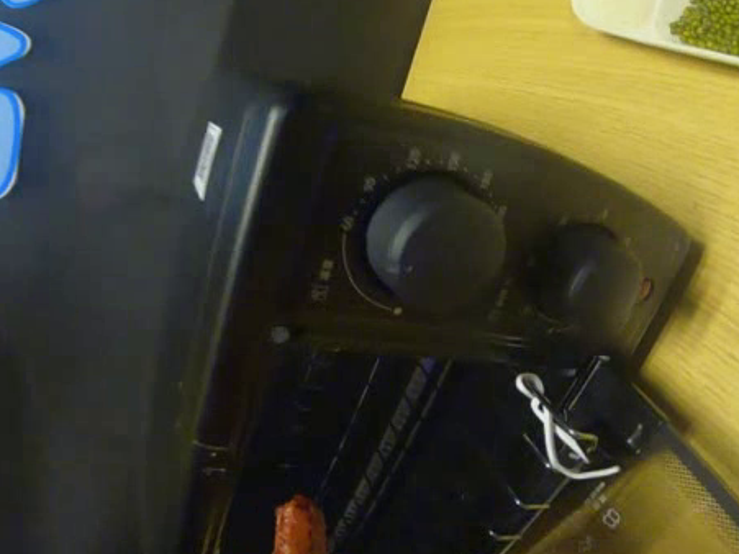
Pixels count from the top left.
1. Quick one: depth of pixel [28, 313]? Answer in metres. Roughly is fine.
Its depth is about 0.44 metres.
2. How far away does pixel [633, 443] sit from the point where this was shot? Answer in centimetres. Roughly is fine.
Somewhere near 18 centimetres.
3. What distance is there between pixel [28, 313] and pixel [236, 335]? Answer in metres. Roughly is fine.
Roughly 0.42 metres.
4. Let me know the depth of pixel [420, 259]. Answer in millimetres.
133 millimetres, roughly.
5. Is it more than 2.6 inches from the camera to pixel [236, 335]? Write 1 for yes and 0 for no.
1
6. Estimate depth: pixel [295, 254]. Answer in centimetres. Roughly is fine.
About 13 centimetres.
